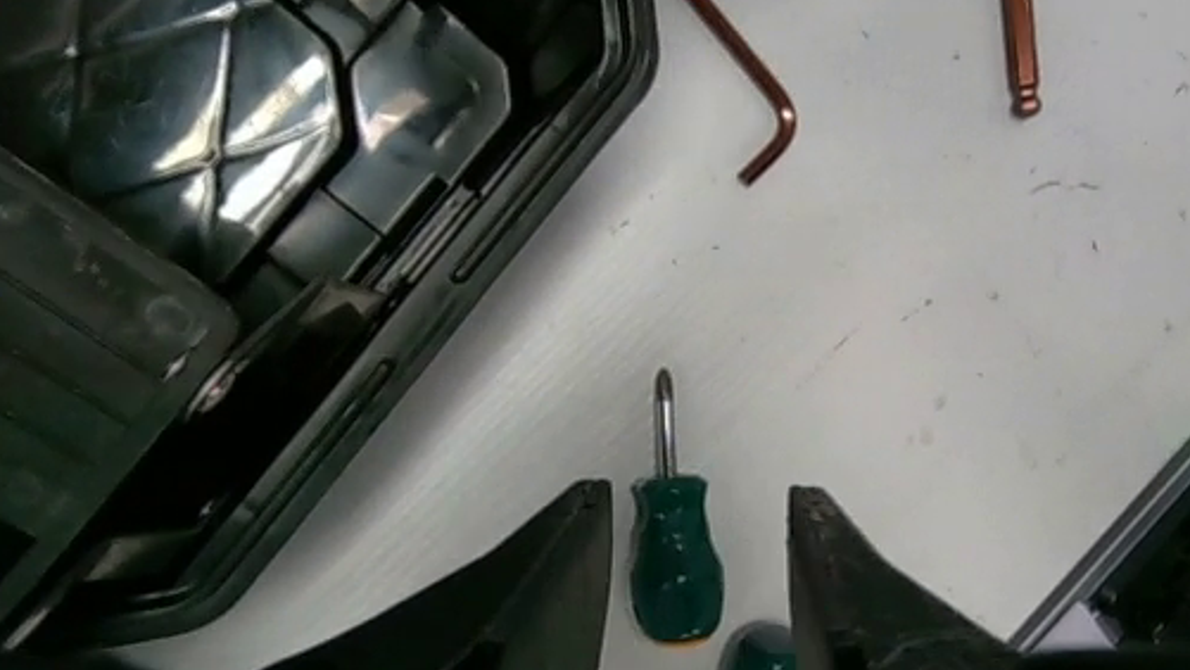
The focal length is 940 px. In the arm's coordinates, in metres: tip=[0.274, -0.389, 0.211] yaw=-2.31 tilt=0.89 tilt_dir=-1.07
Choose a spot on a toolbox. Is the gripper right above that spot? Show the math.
Toolbox: pixel (307, 60)
Where the gripper would land: (515, 418)
Gap right in the picture ≈ -0.065 m
Gap up in the picture ≈ 0.115 m
Picture right, in the arm's axes = (cos(yaw), sin(yaw)) = (cos(-2.31), sin(-2.31)) = (-0.674, -0.739)
Picture up, in the arm's axes = (-sin(yaw), cos(yaw)) = (0.739, -0.674)
Move = gap right * picture right + gap up * picture up = -0.065 * (-0.674, -0.739) + 0.115 * (0.739, -0.674) = (0.129, -0.029) m
New position = tip + move = (0.274, -0.389) + (0.129, -0.029) = (0.403, -0.418) m
Length of the move = sqrt(0.129^2 + (-0.029)^2) = 0.132 m
Lined up (within 0.02 m)? 0.132 >= 0.02, so no
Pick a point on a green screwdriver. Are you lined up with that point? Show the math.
Green screwdriver: pixel (678, 569)
Where the gripper would land: (515, 418)
Gap right in the picture ≈ 0.051 m
Gap up in the picture ≈ -0.052 m
Picture right, in the arm's axes = (cos(yaw), sin(yaw)) = (cos(-2.31), sin(-2.31)) = (-0.674, -0.739)
Picture up, in the arm's axes = (-sin(yaw), cos(yaw)) = (0.739, -0.674)
Move = gap right * picture right + gap up * picture up = 0.051 * (-0.674, -0.739) + (-0.052) * (0.739, -0.674) = (-0.073, -0.003) m
New position = tip + move = (0.274, -0.389) + (-0.073, -0.003) = (0.201, -0.392) m
Length of the move = sqrt((-0.073)^2 + (-0.003)^2) = 0.073 m
Lined up (within 0.02 m)? 0.073 >= 0.02, so no
